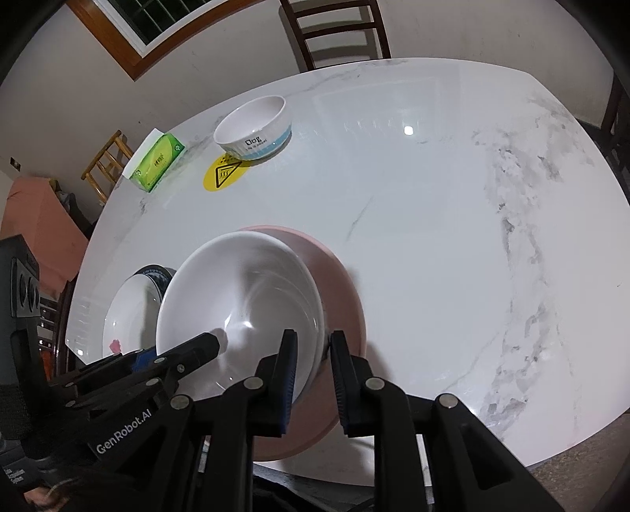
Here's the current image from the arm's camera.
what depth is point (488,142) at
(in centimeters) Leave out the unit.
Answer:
21.6
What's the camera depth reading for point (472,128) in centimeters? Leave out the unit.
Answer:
23.0
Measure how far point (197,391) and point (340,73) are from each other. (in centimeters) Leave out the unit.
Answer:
57.1
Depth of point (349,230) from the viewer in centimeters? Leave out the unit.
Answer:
23.2
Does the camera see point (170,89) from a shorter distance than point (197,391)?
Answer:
No.
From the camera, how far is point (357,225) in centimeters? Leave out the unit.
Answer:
23.1
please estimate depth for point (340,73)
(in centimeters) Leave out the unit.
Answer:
37.9
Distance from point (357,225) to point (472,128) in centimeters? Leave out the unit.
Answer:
22.9
